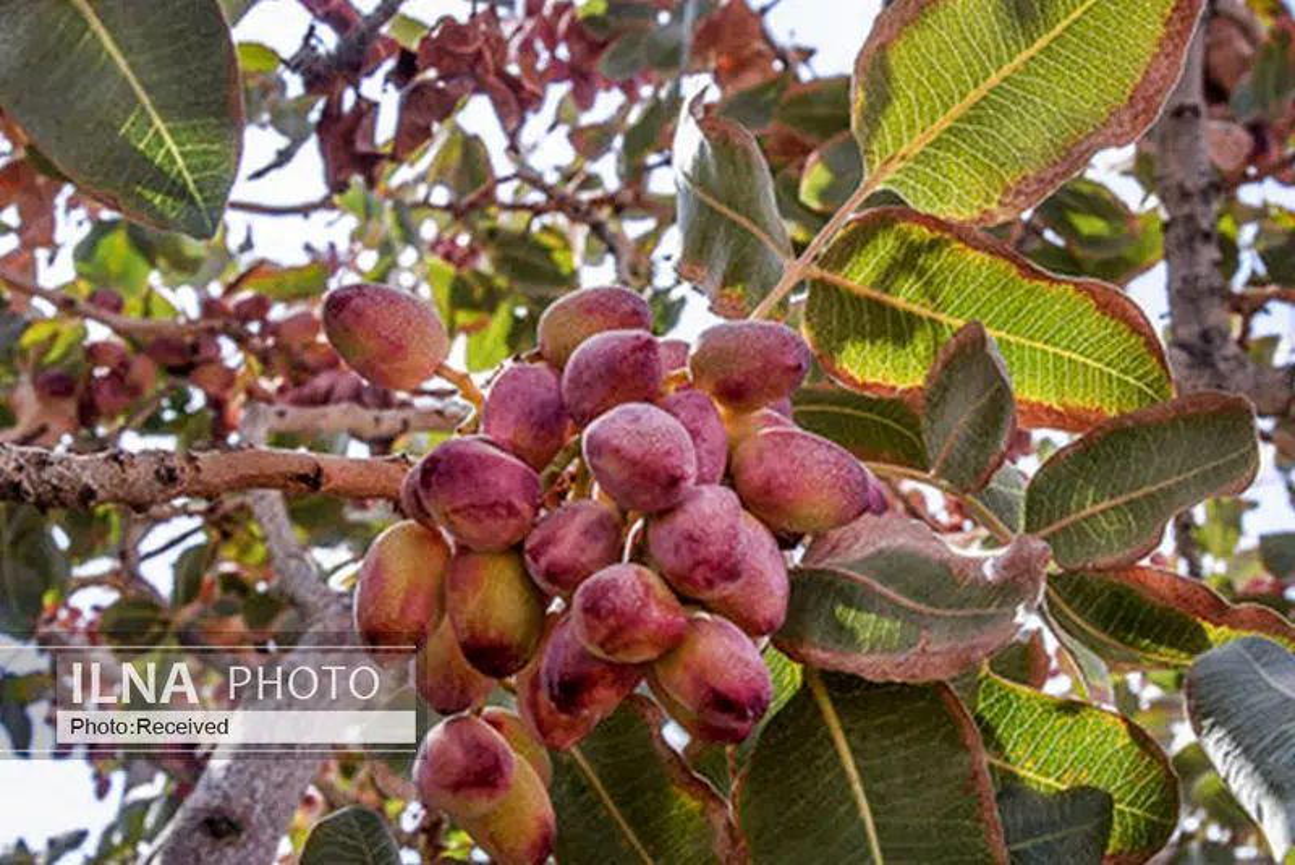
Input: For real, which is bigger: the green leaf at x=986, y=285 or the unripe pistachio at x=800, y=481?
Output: green leaf
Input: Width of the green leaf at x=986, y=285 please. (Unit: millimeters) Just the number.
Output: 30
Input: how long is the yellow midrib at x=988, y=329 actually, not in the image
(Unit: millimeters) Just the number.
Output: 67
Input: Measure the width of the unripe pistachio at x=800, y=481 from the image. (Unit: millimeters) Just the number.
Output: 15
